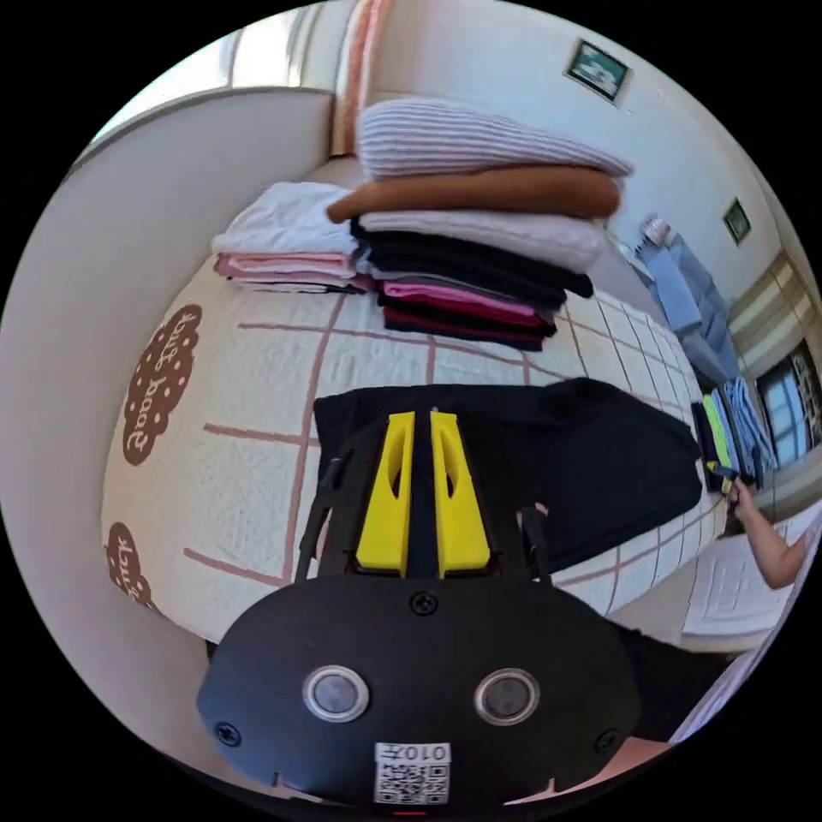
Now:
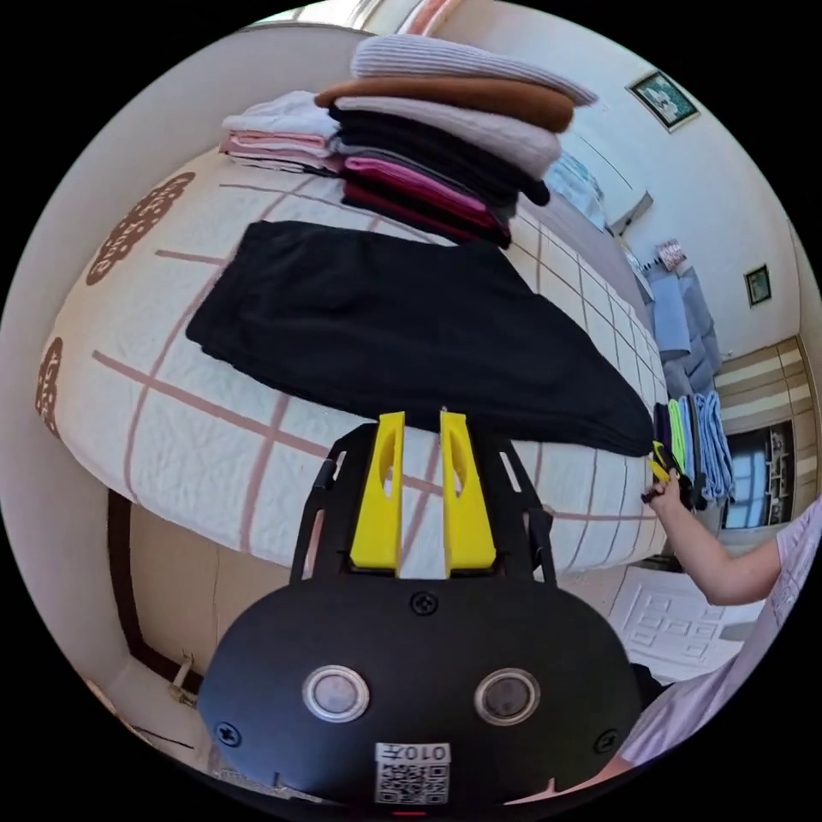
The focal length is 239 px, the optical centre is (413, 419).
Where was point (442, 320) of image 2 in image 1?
[530, 451]
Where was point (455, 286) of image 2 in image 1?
[529, 407]
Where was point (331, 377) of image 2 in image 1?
hidden
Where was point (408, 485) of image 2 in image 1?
hidden
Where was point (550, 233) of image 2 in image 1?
hidden
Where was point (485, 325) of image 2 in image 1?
[561, 436]
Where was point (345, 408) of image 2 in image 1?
hidden
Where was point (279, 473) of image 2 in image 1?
hidden
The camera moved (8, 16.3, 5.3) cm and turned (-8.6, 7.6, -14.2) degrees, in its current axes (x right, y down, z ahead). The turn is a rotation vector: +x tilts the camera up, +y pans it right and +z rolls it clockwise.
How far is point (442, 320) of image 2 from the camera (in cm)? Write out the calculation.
Match in image 1: (530, 451)
Lens distortion: too large to triangulate
Estimated depth ≈ 30.1 cm
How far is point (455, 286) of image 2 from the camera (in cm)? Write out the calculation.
Match in image 1: (529, 407)
Lens distortion: too large to triangulate
Estimated depth ≈ 32.0 cm
